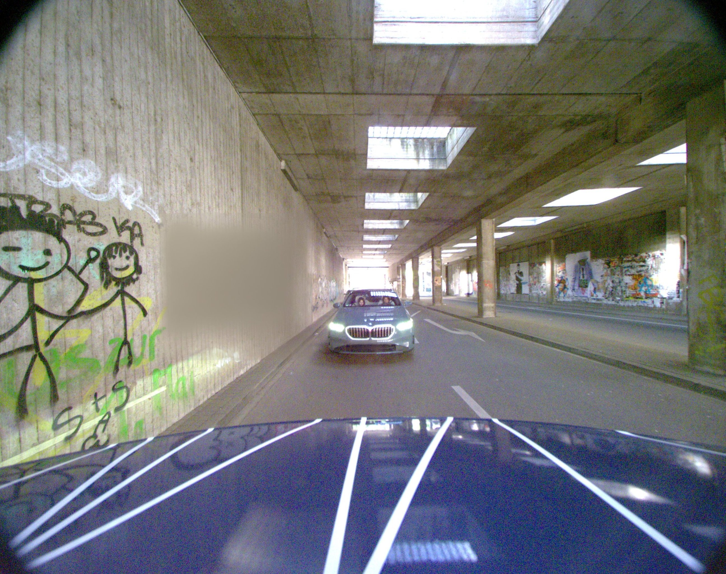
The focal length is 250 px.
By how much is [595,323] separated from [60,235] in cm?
1416

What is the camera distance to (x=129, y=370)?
7.65ft

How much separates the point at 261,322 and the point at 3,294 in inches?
155

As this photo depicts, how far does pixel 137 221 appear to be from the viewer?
2446 millimetres

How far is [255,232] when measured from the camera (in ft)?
17.1

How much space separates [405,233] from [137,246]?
46.6ft

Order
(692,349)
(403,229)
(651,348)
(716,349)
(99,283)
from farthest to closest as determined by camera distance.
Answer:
(403,229), (651,348), (692,349), (716,349), (99,283)

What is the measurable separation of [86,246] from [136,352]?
1.01m

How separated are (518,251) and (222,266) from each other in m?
23.7

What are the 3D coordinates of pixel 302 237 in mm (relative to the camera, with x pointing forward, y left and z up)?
(9326, 2276, 1902)

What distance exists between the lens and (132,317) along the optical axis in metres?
2.38

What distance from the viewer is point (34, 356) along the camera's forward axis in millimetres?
1653

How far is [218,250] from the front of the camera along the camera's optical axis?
12.4 feet

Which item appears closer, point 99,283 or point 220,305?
point 99,283

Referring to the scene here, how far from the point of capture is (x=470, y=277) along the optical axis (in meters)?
31.4

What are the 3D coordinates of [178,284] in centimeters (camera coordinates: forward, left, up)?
(300, 218, 6)

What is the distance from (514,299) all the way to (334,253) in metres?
16.2

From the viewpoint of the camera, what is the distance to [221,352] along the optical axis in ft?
12.5

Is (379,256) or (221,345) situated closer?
(221,345)

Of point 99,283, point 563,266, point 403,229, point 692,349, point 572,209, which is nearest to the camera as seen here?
point 99,283

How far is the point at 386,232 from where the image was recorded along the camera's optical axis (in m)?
15.3

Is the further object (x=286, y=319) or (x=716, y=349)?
(x=286, y=319)

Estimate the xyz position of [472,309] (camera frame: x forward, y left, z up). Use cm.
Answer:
(1651, -698, -127)
